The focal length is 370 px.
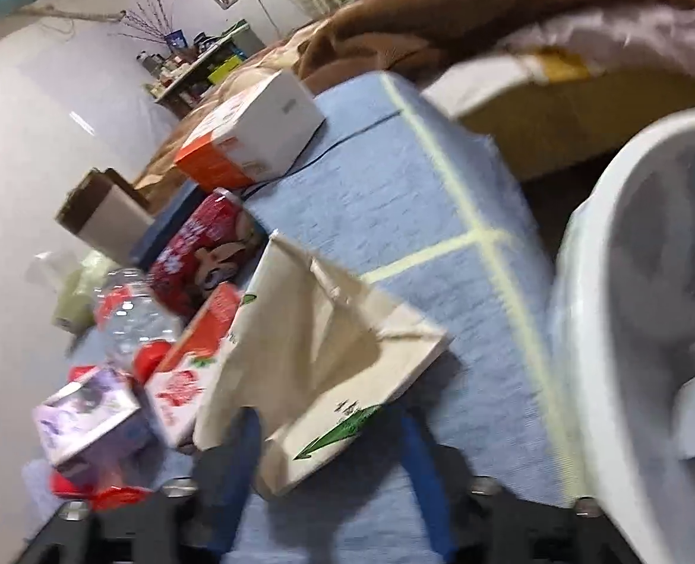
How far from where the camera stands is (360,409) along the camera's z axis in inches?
3.86

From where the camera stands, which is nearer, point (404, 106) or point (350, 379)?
point (350, 379)

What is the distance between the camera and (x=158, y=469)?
0.494 ft

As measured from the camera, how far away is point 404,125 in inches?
8.29

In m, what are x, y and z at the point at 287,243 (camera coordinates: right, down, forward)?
(-0.020, -0.013, 0.119)

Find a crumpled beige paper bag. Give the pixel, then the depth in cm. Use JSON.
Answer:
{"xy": [324, 349], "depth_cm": 11.3}

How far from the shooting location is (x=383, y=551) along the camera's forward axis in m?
0.081

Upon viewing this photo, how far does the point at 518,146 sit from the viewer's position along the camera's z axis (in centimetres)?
47.6

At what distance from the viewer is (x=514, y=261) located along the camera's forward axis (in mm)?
125

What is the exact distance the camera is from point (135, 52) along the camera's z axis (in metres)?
1.972

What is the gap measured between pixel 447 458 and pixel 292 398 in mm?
52

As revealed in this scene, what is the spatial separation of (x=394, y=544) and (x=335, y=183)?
0.182 meters

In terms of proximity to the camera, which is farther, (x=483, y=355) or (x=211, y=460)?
(x=483, y=355)

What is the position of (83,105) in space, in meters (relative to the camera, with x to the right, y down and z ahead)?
(-1.454, -1.069, 1.505)

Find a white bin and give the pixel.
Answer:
(632, 183)

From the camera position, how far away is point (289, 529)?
0.099 m

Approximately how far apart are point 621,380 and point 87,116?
231.6 cm

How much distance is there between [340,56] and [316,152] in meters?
0.441

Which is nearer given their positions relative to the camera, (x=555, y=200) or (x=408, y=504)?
(x=408, y=504)
